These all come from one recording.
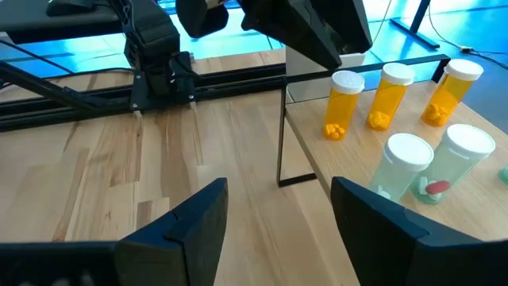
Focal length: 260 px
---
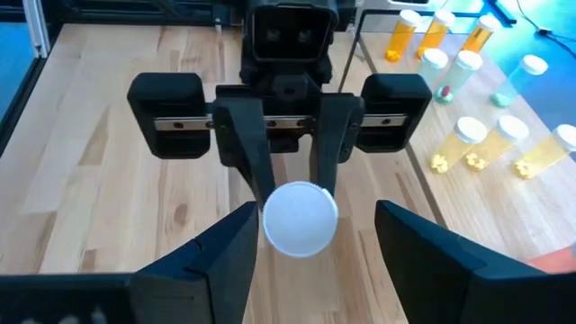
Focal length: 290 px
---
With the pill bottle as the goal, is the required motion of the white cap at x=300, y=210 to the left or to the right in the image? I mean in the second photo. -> right
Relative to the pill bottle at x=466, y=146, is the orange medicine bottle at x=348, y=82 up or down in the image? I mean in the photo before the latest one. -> up
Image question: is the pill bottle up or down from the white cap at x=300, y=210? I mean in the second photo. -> up
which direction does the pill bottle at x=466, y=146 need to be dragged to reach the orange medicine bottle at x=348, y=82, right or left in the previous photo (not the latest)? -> left
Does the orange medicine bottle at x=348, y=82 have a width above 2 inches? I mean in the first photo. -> no
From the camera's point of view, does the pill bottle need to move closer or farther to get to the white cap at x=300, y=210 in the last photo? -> closer
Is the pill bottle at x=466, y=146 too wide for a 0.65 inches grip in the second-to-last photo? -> yes
